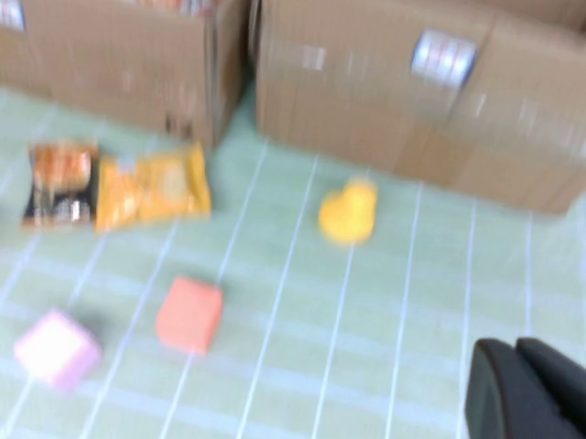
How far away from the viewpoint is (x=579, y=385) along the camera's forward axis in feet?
0.307

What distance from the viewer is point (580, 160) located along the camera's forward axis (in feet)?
1.362

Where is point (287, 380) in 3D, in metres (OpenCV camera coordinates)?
(-0.002, 0.103, 0.388)

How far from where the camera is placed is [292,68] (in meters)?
0.418

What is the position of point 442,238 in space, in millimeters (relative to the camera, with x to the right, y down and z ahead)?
(127, 4, 467)

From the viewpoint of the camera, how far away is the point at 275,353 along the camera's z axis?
398 millimetres

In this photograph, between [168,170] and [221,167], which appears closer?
[168,170]

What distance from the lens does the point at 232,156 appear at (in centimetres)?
49.1

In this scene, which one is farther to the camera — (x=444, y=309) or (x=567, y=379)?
(x=444, y=309)

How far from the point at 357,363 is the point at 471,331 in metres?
0.093

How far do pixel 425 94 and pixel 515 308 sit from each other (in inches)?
7.17

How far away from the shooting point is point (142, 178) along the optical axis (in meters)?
0.437

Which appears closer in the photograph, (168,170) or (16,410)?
(16,410)

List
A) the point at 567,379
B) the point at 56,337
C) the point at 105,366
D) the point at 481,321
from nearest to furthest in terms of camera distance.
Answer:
the point at 567,379, the point at 56,337, the point at 105,366, the point at 481,321

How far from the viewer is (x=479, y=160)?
44.9cm

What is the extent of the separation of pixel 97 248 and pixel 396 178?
259 mm

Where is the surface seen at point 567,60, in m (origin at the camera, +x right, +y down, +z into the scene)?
(0.167, -0.105, 0.339)

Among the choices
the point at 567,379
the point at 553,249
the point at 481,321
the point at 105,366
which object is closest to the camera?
the point at 567,379

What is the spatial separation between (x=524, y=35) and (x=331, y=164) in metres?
0.201

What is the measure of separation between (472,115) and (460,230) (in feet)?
0.368

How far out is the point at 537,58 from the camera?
1.126ft

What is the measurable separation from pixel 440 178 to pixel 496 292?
10.7cm

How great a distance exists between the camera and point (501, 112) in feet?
1.269
